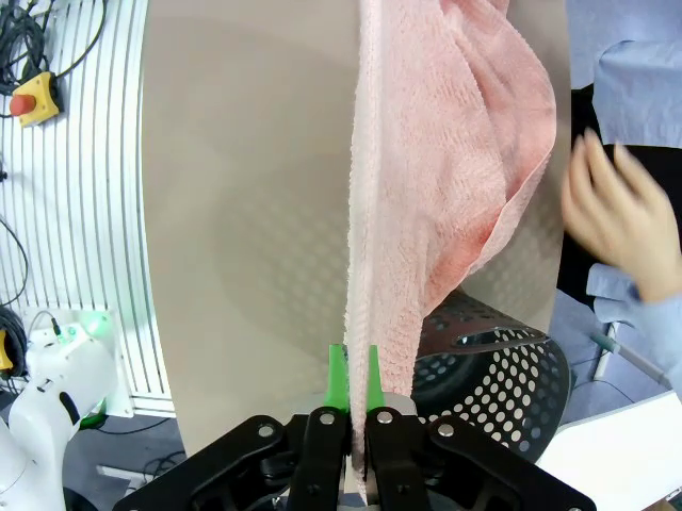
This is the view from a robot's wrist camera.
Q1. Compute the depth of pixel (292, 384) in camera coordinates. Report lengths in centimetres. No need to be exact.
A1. Approx. 54 cm

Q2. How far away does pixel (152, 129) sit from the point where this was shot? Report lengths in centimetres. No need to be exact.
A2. Approx. 43 cm

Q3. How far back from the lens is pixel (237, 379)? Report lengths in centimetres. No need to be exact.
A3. Approx. 53 cm

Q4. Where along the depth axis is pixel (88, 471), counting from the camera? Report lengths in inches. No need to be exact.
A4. Approx. 65 in

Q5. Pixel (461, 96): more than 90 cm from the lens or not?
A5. No

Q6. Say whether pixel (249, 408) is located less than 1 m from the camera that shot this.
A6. Yes

